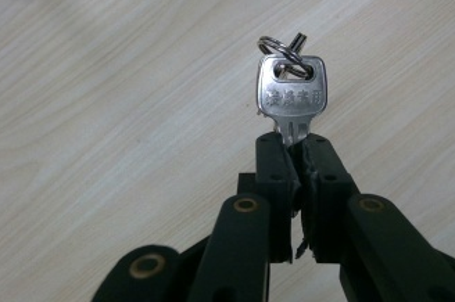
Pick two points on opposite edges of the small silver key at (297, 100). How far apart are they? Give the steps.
Physical span ~ 2.7 cm
Opposite edges: (257, 100), (326, 100)
Span in pixels = 326 - 257 = 69 px
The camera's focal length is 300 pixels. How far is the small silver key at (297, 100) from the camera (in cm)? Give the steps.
Distance from the camera = focal length * physical span / span in pixels = 300 * 2.7 / 69 = 11.7 cm
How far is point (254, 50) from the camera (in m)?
0.21
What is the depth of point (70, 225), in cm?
19.5
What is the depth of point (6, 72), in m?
0.20
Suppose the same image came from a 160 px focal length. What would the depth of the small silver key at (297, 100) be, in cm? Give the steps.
Distance from the camera = focal length * physical span / span in pixels = 160 * 2.7 / 69 = 6.3 cm
